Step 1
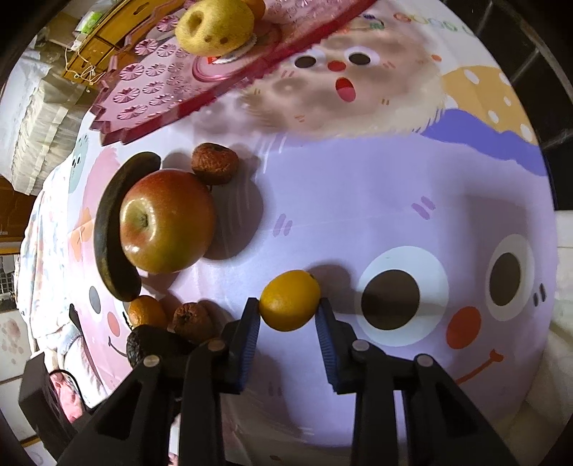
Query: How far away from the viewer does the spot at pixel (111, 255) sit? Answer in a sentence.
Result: The spot at pixel (111, 255) is at a depth of 11.6 centimeters.
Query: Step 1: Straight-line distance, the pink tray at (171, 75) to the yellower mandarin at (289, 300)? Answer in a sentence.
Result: distance from the pink tray at (171, 75) to the yellower mandarin at (289, 300) is roughly 24.7 centimeters
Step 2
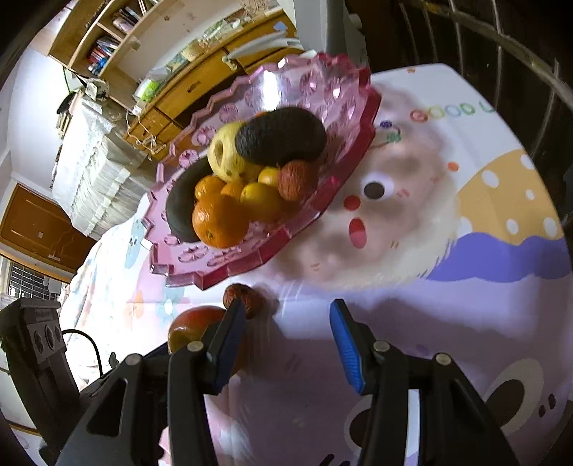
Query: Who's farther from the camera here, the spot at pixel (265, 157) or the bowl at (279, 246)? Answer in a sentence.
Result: Given the spot at pixel (265, 157) and the bowl at (279, 246), the farther one from the lens is the spot at pixel (265, 157).
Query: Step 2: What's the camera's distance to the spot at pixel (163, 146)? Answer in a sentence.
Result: The spot at pixel (163, 146) sits 108.4 centimeters from the camera.
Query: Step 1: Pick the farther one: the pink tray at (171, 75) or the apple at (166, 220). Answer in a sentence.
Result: When the pink tray at (171, 75) and the apple at (166, 220) are compared by camera distance, the farther is the pink tray.
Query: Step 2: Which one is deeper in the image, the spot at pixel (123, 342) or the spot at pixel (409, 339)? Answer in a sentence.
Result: Checking the spot at pixel (409, 339) against the spot at pixel (123, 342), the farther from the camera turns out to be the spot at pixel (123, 342).
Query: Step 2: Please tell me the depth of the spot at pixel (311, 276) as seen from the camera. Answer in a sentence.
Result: From the lens, the spot at pixel (311, 276) is about 17.1 centimeters away.
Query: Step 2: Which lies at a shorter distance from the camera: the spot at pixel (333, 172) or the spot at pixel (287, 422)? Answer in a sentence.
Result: Out of the spot at pixel (333, 172) and the spot at pixel (287, 422), closest to the camera is the spot at pixel (333, 172).
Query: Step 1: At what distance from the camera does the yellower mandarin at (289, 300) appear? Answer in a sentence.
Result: The yellower mandarin at (289, 300) has a depth from the camera of 10.9 centimeters.
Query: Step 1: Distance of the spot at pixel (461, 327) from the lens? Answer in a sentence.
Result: From the lens, the spot at pixel (461, 327) is about 11.1 centimeters away.
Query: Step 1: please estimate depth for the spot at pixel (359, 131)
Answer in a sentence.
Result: The camera sees the spot at pixel (359, 131) at a depth of 12.6 centimeters.
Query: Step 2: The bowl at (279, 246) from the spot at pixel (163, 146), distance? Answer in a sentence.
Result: The estimated distance from the spot at pixel (163, 146) to the bowl at (279, 246) is 137.5 centimeters.
